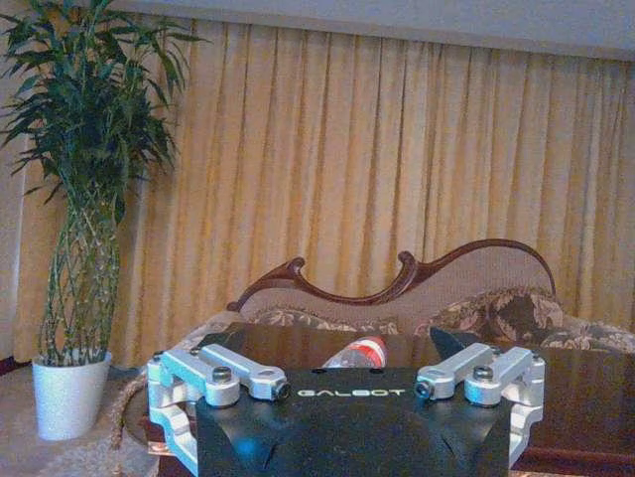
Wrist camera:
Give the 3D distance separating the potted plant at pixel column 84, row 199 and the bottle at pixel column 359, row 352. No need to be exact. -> around 71 in
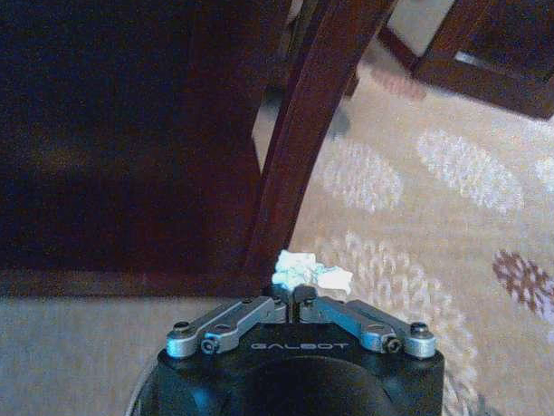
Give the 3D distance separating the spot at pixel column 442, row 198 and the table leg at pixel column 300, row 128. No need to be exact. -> around 33 in
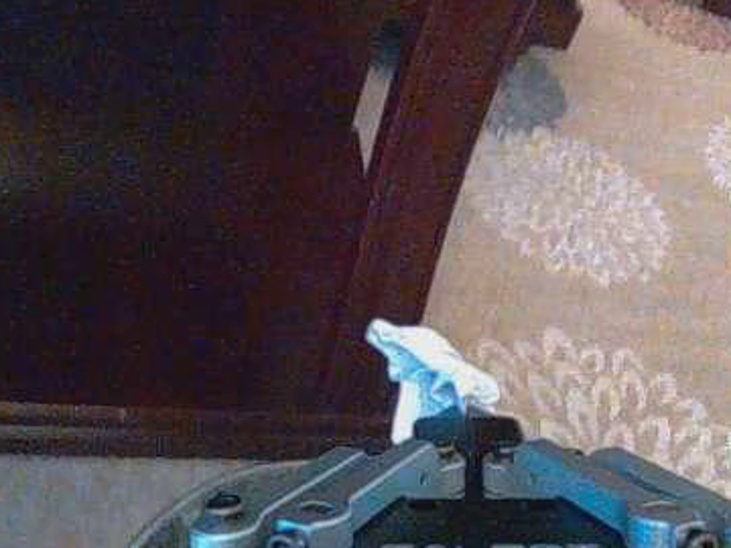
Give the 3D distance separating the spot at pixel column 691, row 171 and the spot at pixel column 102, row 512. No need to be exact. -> around 42 in
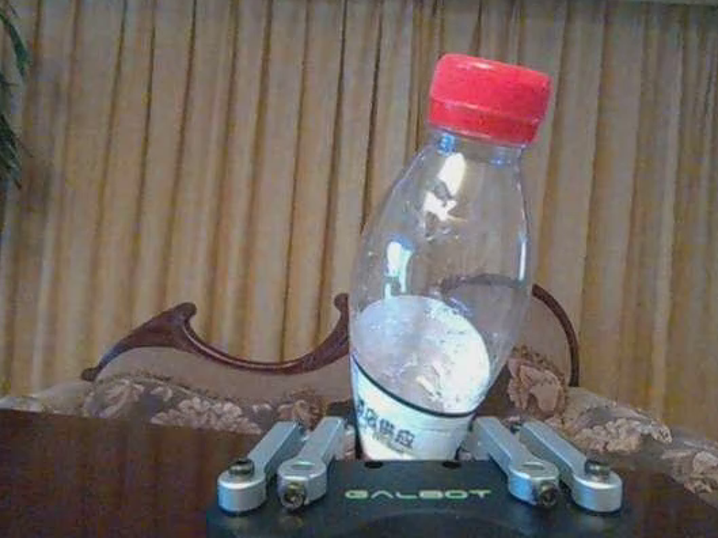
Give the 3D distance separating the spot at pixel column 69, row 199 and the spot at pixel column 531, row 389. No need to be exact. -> around 85 in
